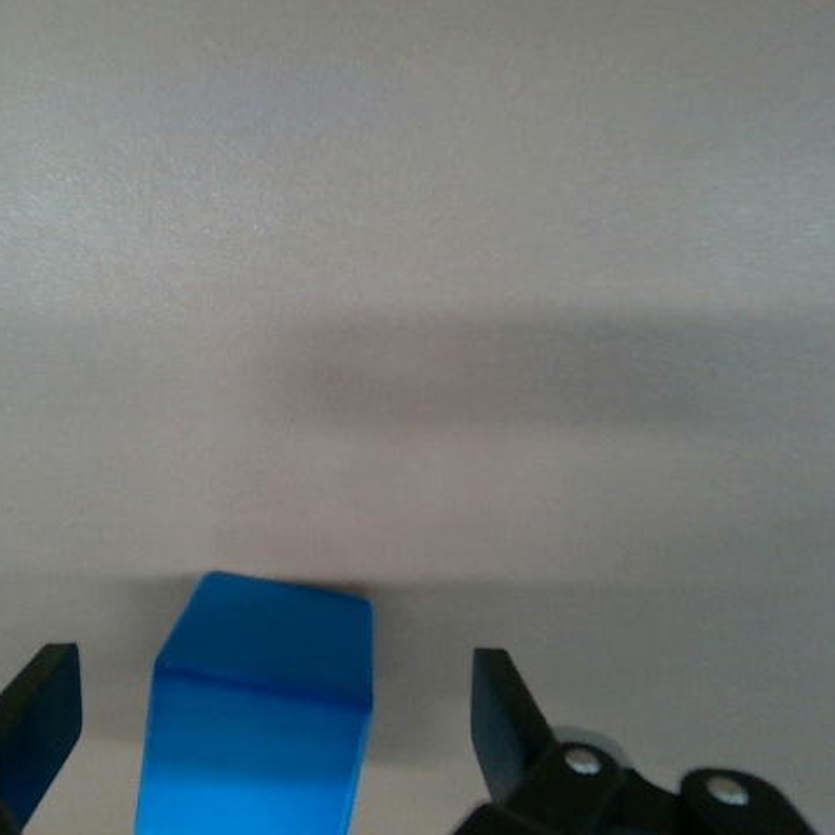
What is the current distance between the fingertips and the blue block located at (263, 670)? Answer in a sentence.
Distance from the claw tips to the blue block located at (263, 670) is estimated at 0.6 inches.
